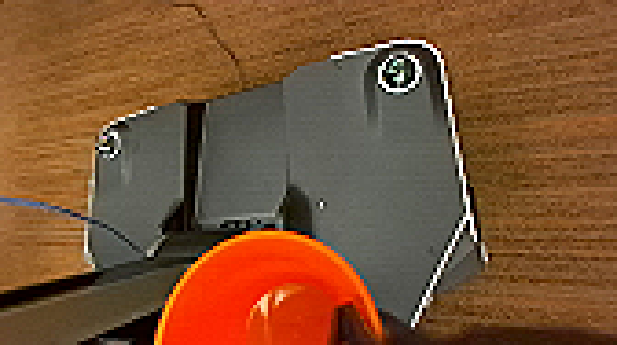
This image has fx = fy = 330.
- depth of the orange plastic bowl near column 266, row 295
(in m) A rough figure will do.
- Approximately 0.17m.
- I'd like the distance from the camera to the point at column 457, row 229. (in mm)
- Approximately 378mm.
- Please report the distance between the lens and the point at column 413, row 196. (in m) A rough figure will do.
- Approximately 0.41m.
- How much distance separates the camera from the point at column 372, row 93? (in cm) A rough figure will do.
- Approximately 45cm.
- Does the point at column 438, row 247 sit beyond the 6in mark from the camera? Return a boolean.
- True
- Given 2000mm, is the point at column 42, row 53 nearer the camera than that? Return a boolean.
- True
